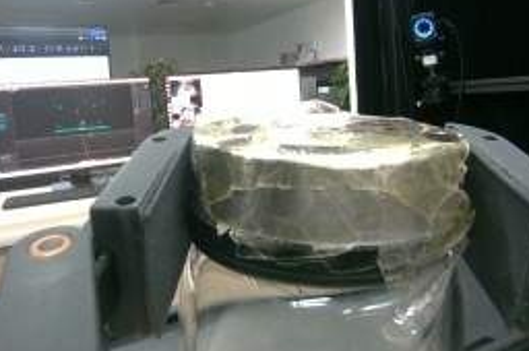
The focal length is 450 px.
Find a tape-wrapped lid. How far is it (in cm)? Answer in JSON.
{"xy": [331, 182], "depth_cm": 7.3}
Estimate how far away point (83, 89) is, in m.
1.689
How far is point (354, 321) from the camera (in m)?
0.076
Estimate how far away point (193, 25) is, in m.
5.818
